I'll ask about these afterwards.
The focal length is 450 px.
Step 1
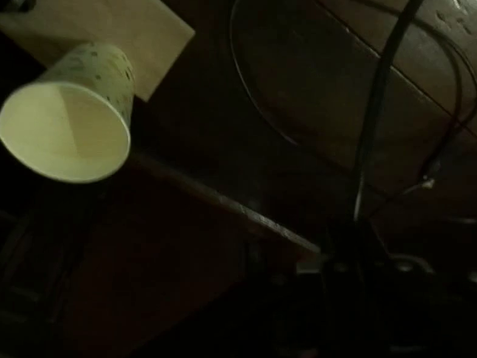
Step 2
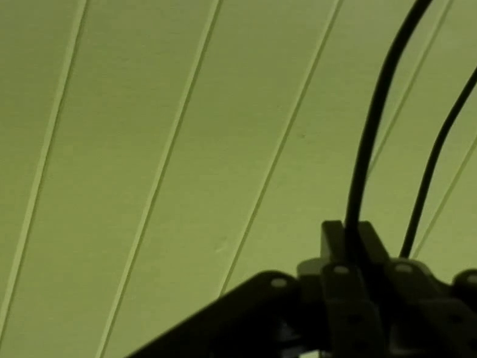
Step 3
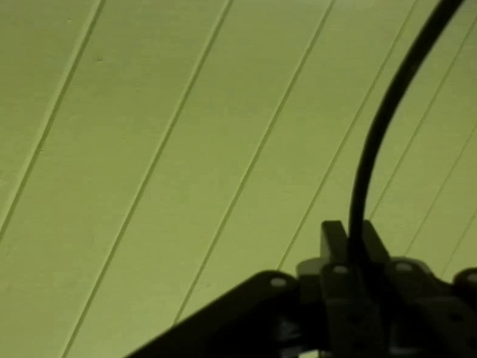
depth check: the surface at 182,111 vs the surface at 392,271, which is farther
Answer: The farther one is the surface at 182,111.
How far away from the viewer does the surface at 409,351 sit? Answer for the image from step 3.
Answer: Looks like 96 millimetres.
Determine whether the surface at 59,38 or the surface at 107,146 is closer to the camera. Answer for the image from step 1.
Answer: Should be the surface at 107,146.
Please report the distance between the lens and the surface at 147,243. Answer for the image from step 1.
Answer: Close to 411 millimetres.
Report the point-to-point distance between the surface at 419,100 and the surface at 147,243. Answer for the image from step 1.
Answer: That's roughly 297 millimetres.
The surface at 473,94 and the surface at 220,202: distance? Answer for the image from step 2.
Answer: Estimated: 235 millimetres.
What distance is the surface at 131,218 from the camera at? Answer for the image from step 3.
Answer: About 382 millimetres from the camera.
